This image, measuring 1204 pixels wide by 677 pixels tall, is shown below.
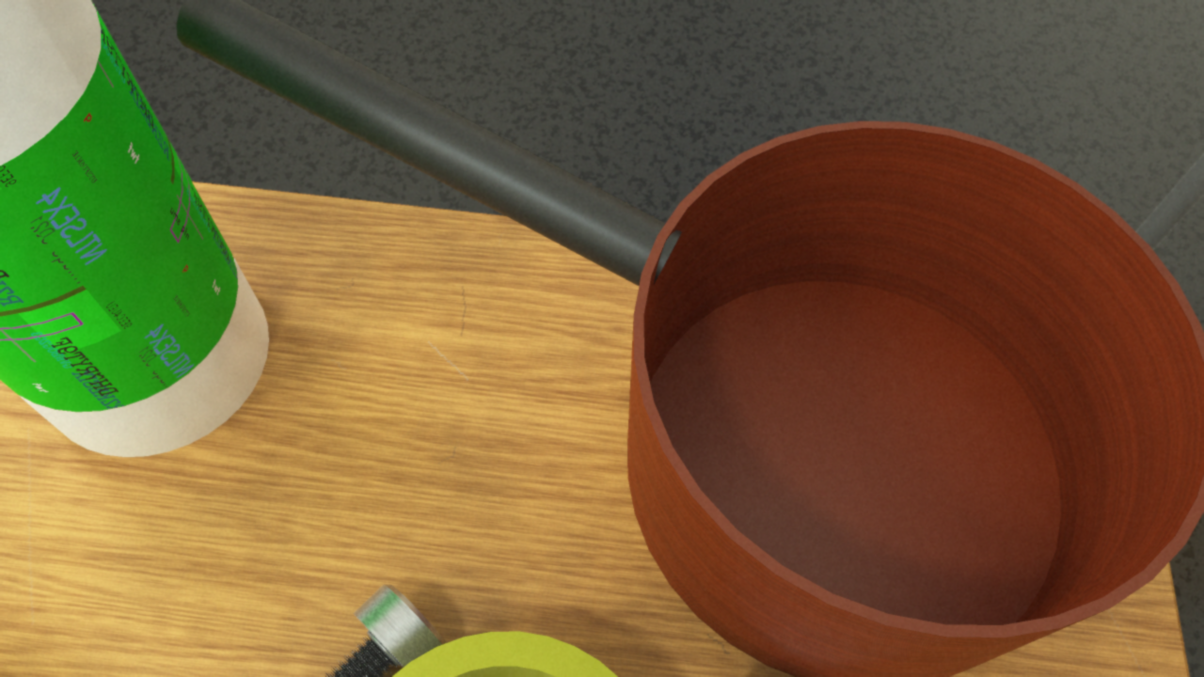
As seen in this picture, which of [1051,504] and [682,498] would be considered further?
[1051,504]

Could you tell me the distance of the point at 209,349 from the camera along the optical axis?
33.3 centimetres

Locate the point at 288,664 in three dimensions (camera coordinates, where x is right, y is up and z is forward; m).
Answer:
(-0.106, -0.110, 0.322)

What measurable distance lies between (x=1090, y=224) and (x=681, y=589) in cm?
18.1

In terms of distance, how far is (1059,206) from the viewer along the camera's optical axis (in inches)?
12.46

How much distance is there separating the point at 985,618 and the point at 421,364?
8.95 inches

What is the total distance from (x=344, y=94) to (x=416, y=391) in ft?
0.403

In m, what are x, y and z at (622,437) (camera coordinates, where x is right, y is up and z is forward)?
(0.008, -0.038, 0.365)

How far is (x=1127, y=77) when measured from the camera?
1459mm

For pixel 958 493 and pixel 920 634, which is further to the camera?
pixel 958 493

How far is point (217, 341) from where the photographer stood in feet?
1.101

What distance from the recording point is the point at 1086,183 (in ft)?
4.444

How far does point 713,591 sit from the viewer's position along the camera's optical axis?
296 millimetres

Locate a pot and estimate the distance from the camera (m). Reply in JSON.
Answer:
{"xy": [850, 370], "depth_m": 0.377}

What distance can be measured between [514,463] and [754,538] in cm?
9.3

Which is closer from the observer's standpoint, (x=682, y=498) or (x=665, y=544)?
(x=682, y=498)

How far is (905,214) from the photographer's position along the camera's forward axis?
355 millimetres

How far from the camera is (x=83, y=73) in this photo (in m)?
0.239
